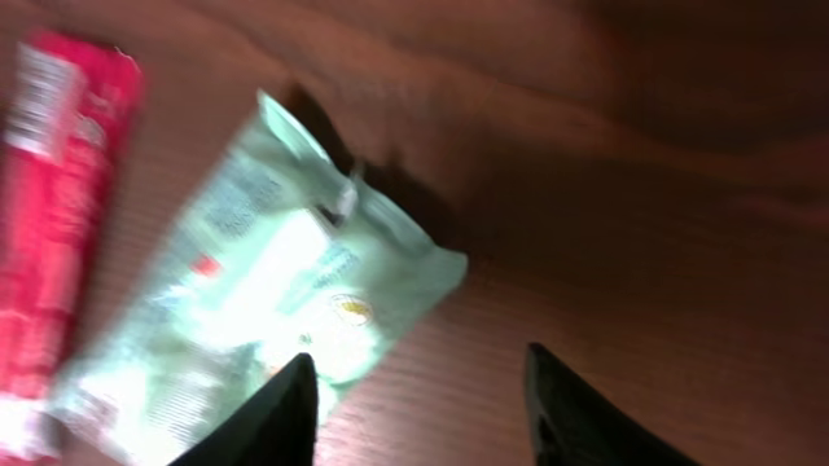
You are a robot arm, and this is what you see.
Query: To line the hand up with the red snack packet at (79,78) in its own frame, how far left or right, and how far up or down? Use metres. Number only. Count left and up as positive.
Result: [0.111, 0.060]
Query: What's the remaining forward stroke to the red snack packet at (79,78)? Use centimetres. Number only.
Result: 7.5
